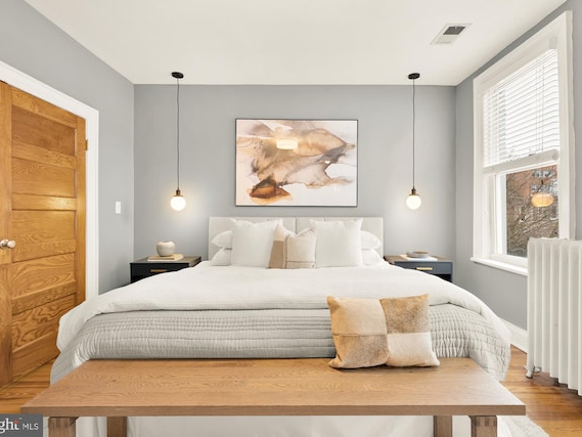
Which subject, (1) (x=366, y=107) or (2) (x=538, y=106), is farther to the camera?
(1) (x=366, y=107)

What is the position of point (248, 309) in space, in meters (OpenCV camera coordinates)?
(-0.21, 0.45, 1.81)

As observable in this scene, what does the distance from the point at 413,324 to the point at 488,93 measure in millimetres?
2805

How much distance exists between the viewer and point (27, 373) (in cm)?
255

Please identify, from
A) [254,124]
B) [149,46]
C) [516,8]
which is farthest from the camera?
[254,124]

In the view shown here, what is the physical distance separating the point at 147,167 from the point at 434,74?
3129mm

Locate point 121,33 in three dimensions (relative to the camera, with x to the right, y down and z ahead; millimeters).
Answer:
(-1319, -1439, 2885)

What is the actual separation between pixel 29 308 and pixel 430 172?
12.4 feet

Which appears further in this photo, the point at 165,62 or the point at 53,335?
the point at 165,62

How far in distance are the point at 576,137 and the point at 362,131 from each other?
1981mm

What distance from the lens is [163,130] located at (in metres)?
3.99

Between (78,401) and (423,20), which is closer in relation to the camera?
(78,401)

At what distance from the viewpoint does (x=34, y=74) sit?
2595mm

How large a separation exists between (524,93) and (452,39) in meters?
0.73

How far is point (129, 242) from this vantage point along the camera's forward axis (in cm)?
391

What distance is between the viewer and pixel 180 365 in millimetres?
1585

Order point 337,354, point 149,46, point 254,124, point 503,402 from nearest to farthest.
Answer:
point 503,402, point 337,354, point 149,46, point 254,124

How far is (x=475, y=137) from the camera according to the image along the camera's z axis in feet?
11.7

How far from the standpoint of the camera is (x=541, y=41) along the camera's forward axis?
2.63 meters

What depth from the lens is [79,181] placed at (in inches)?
122

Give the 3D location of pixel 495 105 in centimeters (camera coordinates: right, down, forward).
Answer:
(188, -103, 333)

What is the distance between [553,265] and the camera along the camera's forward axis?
7.05 ft

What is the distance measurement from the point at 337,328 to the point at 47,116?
2589mm
